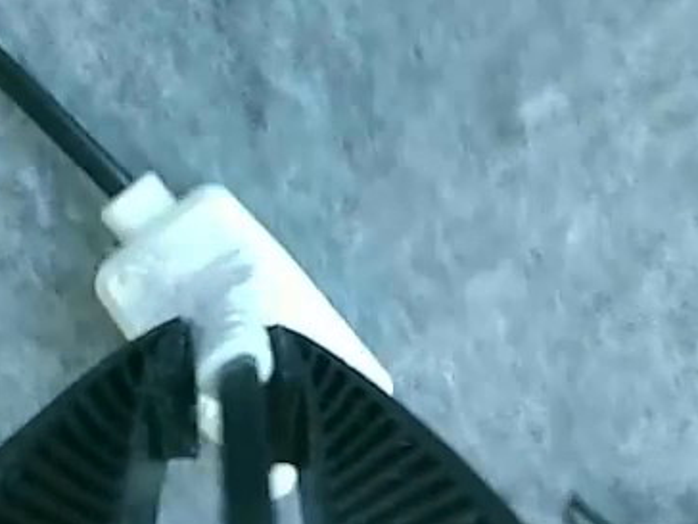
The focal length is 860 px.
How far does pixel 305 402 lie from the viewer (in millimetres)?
112

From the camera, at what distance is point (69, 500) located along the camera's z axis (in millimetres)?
93

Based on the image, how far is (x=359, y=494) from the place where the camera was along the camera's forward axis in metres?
0.097

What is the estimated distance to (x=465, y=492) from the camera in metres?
0.097

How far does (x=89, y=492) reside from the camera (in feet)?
0.308

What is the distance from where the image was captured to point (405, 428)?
0.107m

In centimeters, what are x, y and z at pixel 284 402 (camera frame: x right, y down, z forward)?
(-0.9, 1.9, 11.9)

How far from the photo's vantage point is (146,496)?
10.3cm

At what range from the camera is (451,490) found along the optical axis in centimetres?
9.8

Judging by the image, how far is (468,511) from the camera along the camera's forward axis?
0.095 m
